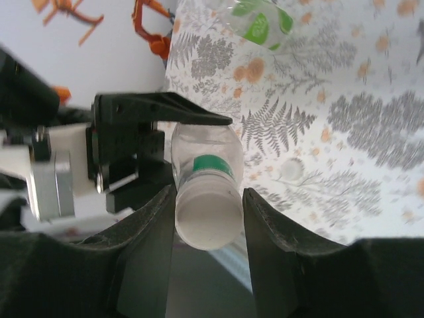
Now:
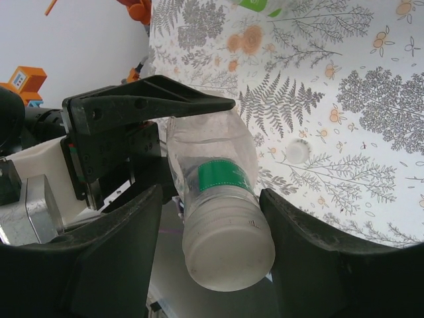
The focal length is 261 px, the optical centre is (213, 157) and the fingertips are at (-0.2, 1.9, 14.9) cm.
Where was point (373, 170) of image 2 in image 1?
[360, 185]
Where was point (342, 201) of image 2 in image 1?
[332, 216]
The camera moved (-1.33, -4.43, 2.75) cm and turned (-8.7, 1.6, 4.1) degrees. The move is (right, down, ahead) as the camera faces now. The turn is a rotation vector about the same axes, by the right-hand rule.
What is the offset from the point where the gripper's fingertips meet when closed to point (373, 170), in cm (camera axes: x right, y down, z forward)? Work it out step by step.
Match in image 1: (360, 185)
Lens distortion: small
Corrected for the turn = (360, 185) rotated by (8.7, -1.6, -4.1) degrees = (350, 135)
Parallax in y = 135 - 170 = -35 px
Pixels from centre = 135 - 157 = -22 px
Depth = (focal length · move down - pixels from centre · move ahead) / parallax = (261 · (-4.43) - (-22) · 2.75) / (-35) = (-1156.23 - (-60.5)) / (-35) = -1095.73 / (-35) = 31.3 cm
Right of the camera ≈ 19.4 cm
Down from the camera ≈ 1.5 cm
Offset = (right, down, depth) - fingertips = (19.4, 1.5, 31.3) - (-0.2, 1.9, 14.9) = (19.6, -0.4, 16.4) cm
Between the fingers? no
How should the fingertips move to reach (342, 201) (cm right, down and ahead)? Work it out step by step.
Match in image 1: (332, 216)
Lens distortion: small
Corrected for the turn = (332, 216) rotated by (8.7, -1.6, -4.1) degrees = (323, 167)
Parallax in y = 167 - 201 = -34 px
Pixels from centre = 167 - 157 = 10 px
Depth = (focal length · move down - pixels from centre · move ahead) / parallax = (261 · (-4.43) - 10 · 2.75) / (-34) = (-1156.23 - 27.5) / (-34) = -1183.73 / (-34) = 34.8 cm
Right of the camera = (x - centre x) · depth / focal length = (342 - 213) · 34.8 / 261 = 17.2 cm
Down from the camera = (y - centre y) · depth / focal length = (201 - 157) · 34.8 / 261 = 5.9 cm
Offset = (right, down, depth) - fingertips = (17.2, 5.9, 34.8) - (-0.2, 1.9, 14.9) = (17.4, 4.0, 19.9) cm
Between the fingers? no
